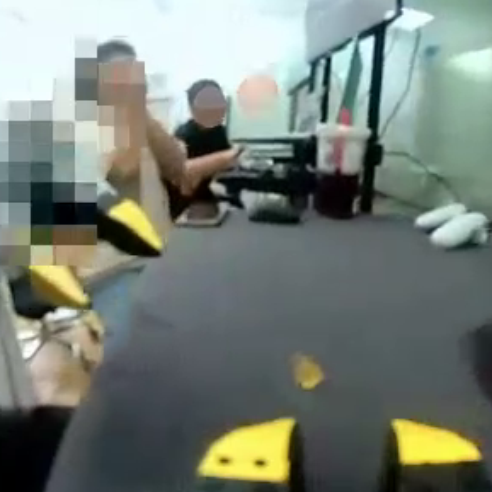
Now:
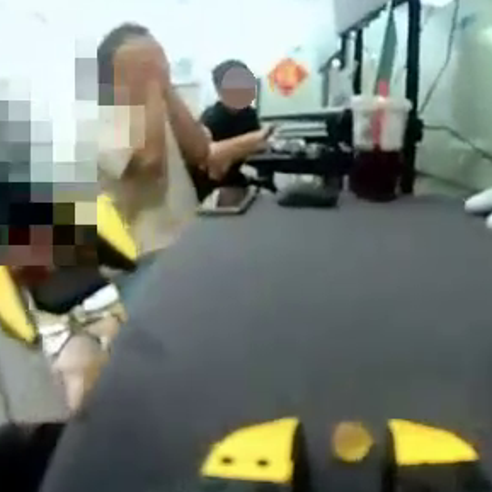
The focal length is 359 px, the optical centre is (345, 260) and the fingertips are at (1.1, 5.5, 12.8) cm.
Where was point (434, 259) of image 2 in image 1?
[383, 268]
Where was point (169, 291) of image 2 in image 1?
[159, 297]
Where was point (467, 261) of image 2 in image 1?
[411, 269]
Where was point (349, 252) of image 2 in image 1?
[312, 261]
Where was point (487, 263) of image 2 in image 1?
[432, 273]
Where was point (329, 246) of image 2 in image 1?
[296, 258]
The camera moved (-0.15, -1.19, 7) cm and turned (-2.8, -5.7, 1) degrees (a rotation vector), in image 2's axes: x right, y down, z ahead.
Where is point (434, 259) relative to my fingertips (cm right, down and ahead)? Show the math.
In image 1: (383, 268)
Lens distortion: too large to triangulate
Depth ≈ 34.4 cm
Right of the camera ≈ 8.7 cm
Down from the camera ≈ -0.1 cm
Offset = (right, down, depth) − fingertips = (8.7, -0.1, 34.4) − (1.1, 5.5, 12.8) = (7.6, -5.6, 21.6) cm
If I closed now, would that point be between the fingertips? no
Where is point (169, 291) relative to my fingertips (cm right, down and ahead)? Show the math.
In image 1: (159, 297)
Lens distortion: too large to triangulate
Depth ≈ 25.3 cm
Right of the camera ≈ -13.7 cm
Down from the camera ≈ 2.4 cm
Offset = (right, down, depth) − fingertips = (-13.7, 2.4, 25.3) − (1.1, 5.5, 12.8) = (-14.8, -3.1, 12.5) cm
If I closed now, would that point be between the fingertips? no
